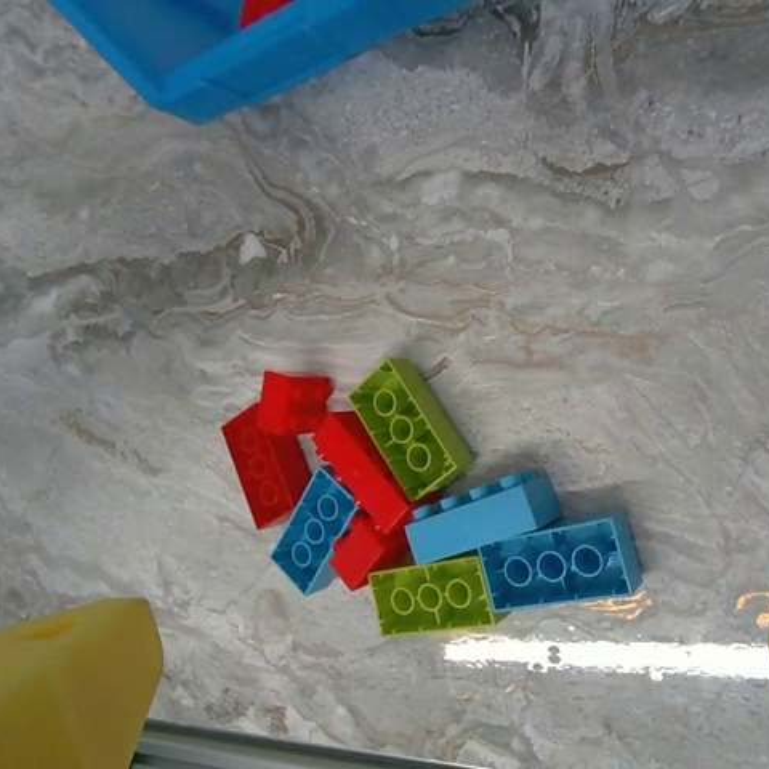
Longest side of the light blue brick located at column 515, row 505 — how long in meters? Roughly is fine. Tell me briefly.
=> Around 0.07 meters, longest side.
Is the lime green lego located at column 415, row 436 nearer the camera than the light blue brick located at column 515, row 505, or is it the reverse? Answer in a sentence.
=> That would be the light blue brick.
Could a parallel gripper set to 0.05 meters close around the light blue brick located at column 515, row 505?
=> Yes
